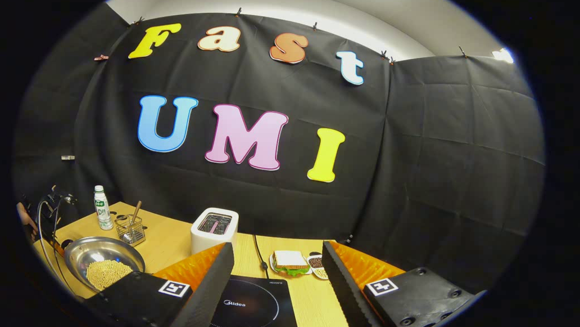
The estimated depth of point 287,56 from the camera is 0.838 m.
The depth of point 379,49 is 1.018 m.
When point 173,282 and point 282,188 are compared by camera distance, the farther is point 282,188.
The vector from point 182,106 to point 379,49 has a length of 1.449 m.
A straight line from point 282,188 to point 173,282 would be 0.829 m long.
In this image, the depth of point 302,134 is roughly 0.890 m.
